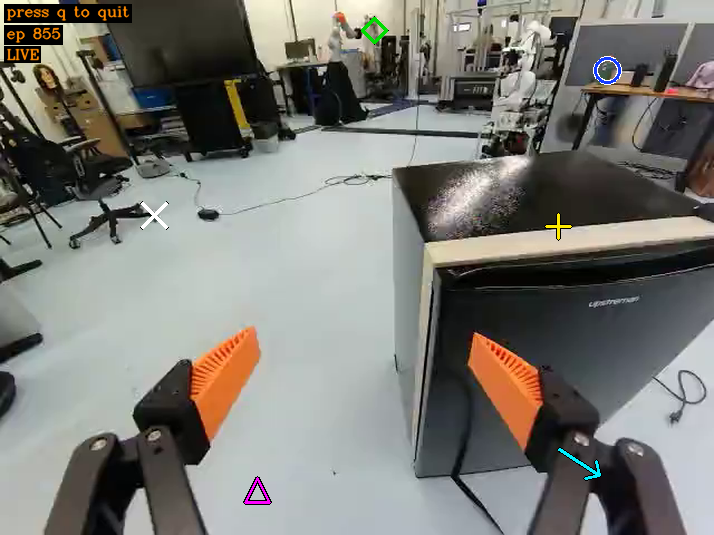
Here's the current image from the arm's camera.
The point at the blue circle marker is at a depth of two hundred twenty centimetres.
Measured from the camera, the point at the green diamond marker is six hundred five centimetres away.
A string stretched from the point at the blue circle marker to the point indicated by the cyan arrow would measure three hundred forty-four centimetres.
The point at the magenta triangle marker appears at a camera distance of eighty-one centimetres.
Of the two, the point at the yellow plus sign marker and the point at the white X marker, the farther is the point at the white X marker.
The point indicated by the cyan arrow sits ten centimetres from the camera.
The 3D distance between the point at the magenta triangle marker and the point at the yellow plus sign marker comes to one hundred five centimetres.
